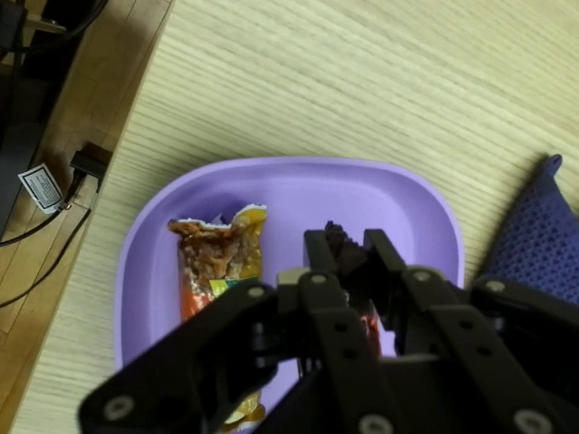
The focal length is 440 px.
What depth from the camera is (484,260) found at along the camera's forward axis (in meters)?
0.288

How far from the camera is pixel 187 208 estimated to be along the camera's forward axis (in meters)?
0.227

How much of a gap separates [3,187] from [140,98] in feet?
2.447

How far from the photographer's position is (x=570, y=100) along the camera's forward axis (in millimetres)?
271

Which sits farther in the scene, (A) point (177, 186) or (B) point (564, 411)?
(A) point (177, 186)

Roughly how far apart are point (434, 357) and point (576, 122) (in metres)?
0.239

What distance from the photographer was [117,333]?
0.214 metres

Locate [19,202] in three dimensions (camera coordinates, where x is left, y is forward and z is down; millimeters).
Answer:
(539, 854, -28)

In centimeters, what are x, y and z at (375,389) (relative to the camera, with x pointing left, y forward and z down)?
(-1.5, 8.0, 3.1)

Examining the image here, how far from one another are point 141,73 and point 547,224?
79.4 centimetres

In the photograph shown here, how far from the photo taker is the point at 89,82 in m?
0.840

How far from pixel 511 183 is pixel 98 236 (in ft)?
0.789

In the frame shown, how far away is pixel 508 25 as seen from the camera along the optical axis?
0.247 m

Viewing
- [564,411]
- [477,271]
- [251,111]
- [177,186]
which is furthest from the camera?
[477,271]

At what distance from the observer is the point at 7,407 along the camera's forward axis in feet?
3.171

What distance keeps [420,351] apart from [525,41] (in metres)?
0.214

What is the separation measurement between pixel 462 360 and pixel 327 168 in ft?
0.483

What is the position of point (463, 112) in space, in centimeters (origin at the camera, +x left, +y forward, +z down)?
(-9.8, 25.5, -5.9)

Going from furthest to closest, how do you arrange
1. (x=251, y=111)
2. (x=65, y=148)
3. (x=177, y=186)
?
1. (x=65, y=148)
2. (x=251, y=111)
3. (x=177, y=186)

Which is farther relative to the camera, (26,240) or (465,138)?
(26,240)

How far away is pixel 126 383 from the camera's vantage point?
0.087 meters

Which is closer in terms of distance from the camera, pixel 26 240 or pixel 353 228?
pixel 353 228

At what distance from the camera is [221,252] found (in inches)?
8.46
